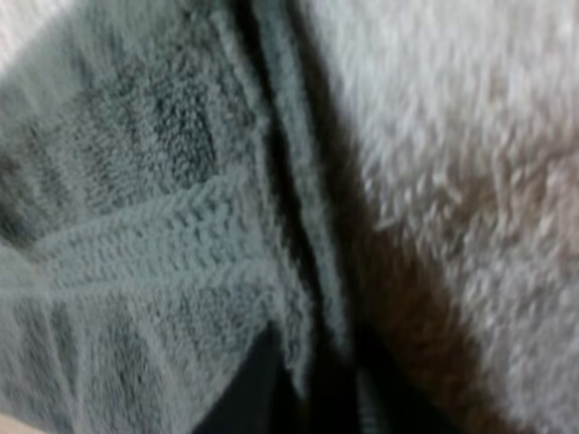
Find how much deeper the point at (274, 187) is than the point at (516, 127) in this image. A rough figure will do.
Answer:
The point at (274, 187) is farther by 3 cm.
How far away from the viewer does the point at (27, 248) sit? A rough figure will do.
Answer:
Approximately 20 cm.
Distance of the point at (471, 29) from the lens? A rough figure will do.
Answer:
It's about 7 cm away.
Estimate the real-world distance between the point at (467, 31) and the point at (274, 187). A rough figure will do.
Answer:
I'd say 4 cm.
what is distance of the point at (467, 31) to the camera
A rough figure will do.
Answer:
Somewhere near 8 cm.
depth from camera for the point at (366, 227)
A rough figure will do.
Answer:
I'd estimate 10 cm.
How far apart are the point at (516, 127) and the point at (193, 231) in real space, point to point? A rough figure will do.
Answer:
Best guess: 8 cm.
